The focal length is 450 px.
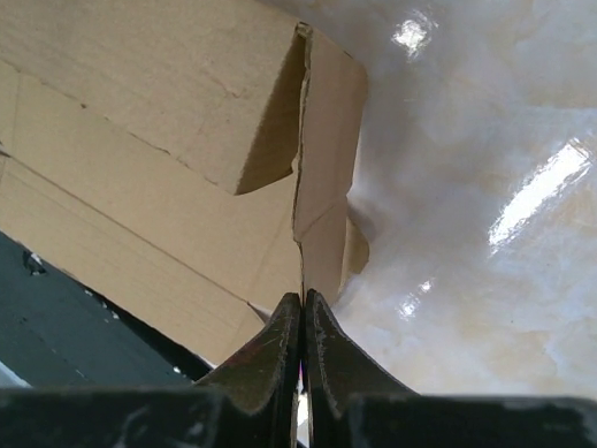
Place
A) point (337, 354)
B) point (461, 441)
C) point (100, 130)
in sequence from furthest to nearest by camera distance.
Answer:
point (100, 130) → point (337, 354) → point (461, 441)

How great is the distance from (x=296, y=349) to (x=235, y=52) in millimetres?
76

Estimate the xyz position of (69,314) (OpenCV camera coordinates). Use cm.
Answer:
(-15.4, 6.2, 30.7)

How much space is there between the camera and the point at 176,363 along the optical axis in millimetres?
293

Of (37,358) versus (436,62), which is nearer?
(436,62)

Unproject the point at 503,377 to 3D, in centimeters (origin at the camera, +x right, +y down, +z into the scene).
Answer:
(10.3, 7.7, 21.8)

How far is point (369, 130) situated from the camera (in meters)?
0.202

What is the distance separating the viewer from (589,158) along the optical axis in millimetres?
175

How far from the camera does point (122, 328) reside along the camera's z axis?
0.297m

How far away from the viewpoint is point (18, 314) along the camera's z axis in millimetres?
323

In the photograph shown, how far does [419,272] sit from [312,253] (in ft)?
0.256

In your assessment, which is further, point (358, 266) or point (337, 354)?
point (358, 266)

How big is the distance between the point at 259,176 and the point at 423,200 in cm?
9.3

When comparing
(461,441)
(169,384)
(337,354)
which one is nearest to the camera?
(461,441)

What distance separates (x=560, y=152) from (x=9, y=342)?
0.375 meters

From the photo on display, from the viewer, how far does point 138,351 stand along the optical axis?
0.979 ft

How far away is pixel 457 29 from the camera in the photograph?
17.7 centimetres

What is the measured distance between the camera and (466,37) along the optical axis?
17.7cm

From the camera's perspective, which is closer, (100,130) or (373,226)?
(373,226)

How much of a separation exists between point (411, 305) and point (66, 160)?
209 millimetres

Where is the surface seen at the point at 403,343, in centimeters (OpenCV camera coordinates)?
(5.5, 6.3, 23.2)

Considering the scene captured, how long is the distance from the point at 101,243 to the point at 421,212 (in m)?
0.189

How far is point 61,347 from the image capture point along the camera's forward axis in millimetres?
319
